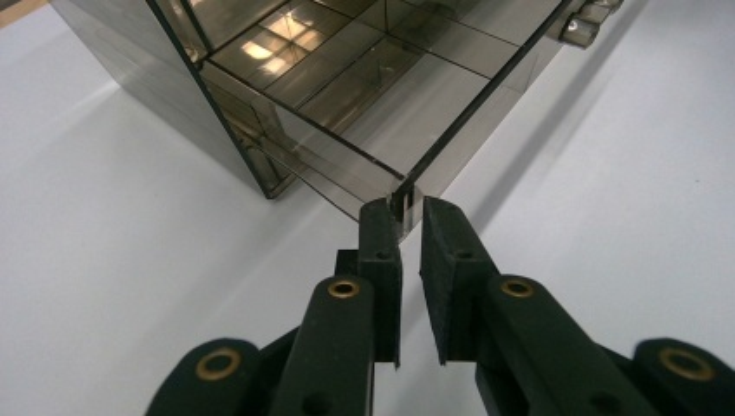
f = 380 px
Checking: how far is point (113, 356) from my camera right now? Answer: 0.142 meters
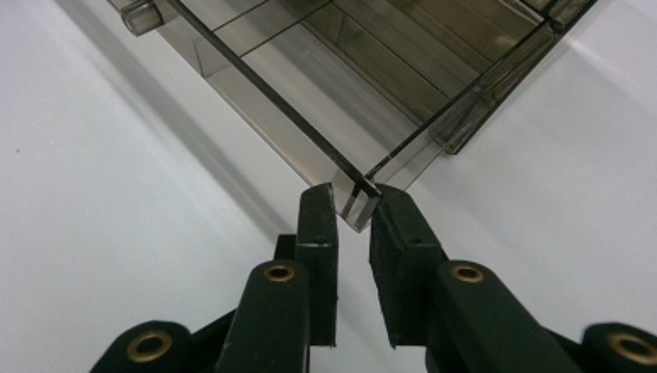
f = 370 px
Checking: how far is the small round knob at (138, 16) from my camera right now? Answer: 0.107 meters
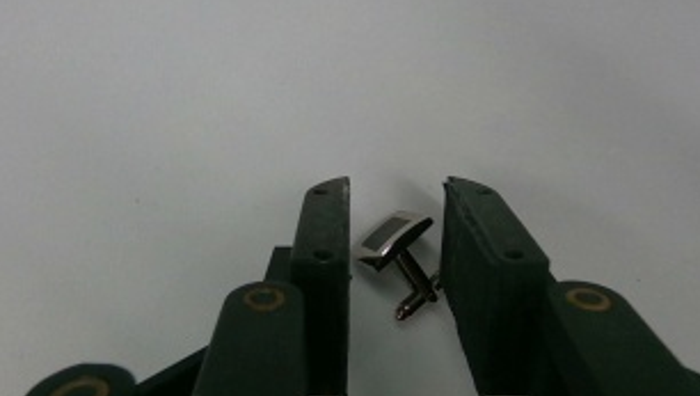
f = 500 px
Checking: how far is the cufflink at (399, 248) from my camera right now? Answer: 0.100 meters
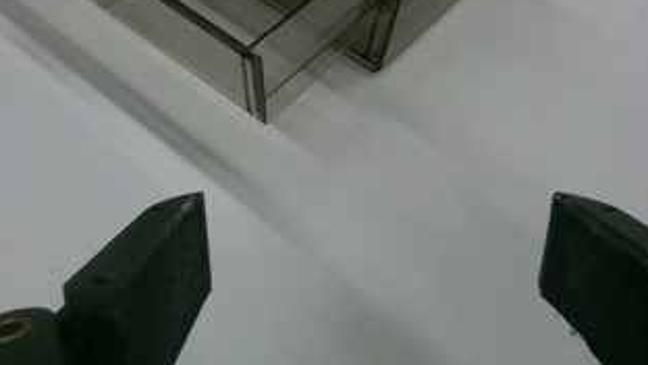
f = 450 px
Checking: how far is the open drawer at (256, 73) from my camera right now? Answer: 0.128 meters
